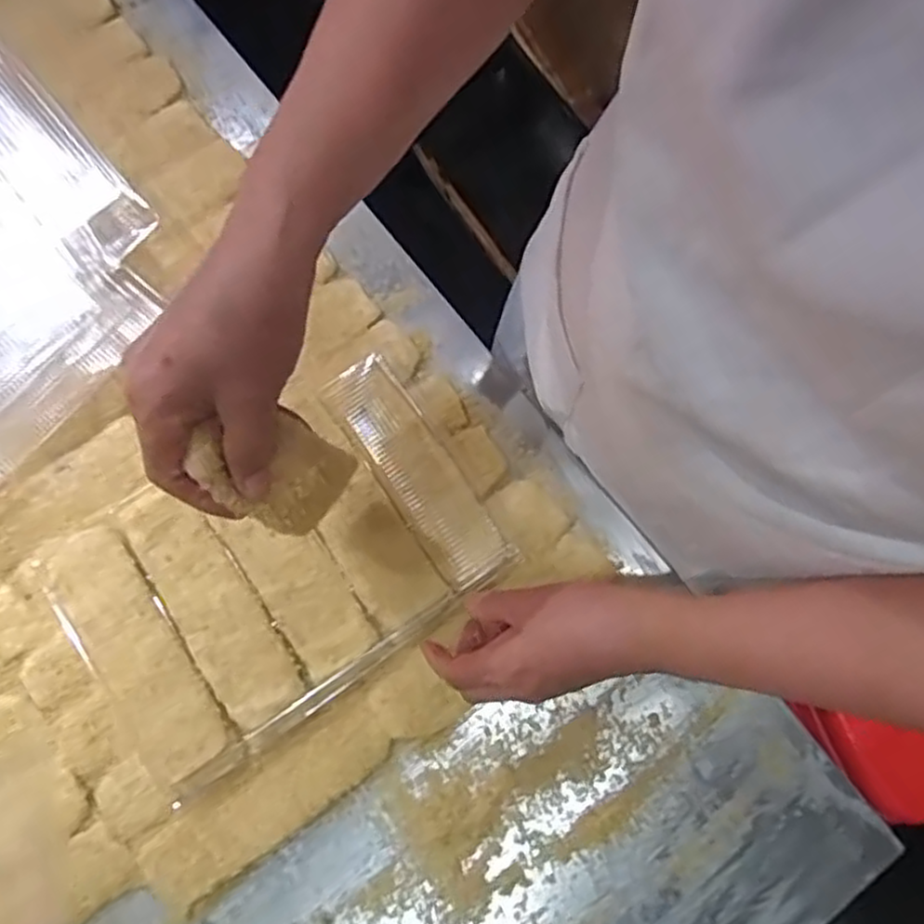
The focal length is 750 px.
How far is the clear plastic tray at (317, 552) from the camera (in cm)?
55.9
